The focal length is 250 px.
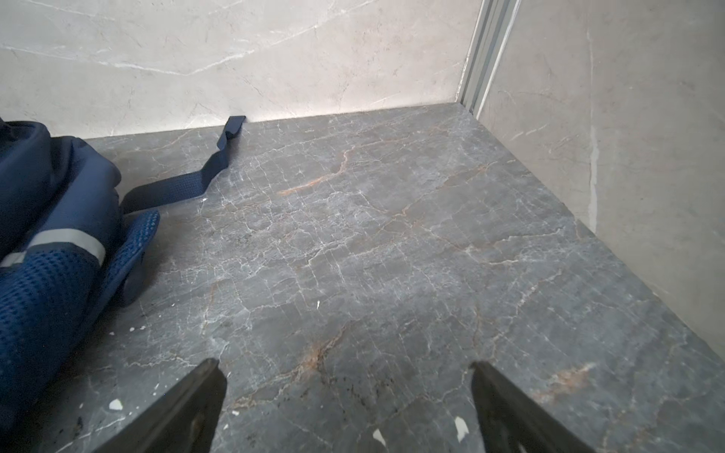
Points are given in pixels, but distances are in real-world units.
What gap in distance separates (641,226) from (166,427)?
401mm

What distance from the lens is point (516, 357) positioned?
0.17 m

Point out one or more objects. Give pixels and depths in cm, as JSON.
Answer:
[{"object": "backpack", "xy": [51, 204], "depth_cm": 18.0}]

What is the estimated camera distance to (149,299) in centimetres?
20.0

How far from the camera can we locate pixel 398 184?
292mm

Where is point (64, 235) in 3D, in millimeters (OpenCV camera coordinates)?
(-176, 5, 155)

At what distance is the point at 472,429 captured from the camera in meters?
0.15

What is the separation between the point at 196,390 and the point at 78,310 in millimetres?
137

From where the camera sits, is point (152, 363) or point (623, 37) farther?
point (623, 37)

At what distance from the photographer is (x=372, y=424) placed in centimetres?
14.9

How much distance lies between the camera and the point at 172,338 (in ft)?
0.59

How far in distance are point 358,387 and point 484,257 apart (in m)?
0.15

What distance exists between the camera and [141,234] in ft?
0.62

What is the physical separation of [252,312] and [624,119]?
0.42m

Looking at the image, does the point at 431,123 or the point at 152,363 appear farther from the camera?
the point at 431,123

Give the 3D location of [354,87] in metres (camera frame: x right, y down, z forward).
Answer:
(0.004, -0.209, 0.407)

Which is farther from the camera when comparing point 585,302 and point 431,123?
point 431,123

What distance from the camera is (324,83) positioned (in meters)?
0.40
